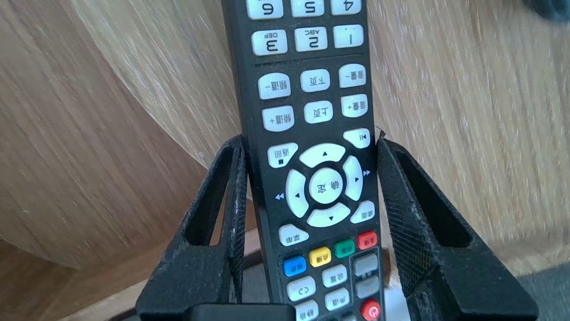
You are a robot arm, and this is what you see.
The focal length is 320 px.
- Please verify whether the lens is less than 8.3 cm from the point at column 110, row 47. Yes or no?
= No.
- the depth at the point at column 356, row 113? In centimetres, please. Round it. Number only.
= 11
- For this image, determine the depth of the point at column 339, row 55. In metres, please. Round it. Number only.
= 0.11
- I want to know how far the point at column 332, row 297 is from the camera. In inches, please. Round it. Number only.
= 5
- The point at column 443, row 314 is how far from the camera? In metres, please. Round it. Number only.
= 0.07
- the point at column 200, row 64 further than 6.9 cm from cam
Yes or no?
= Yes.
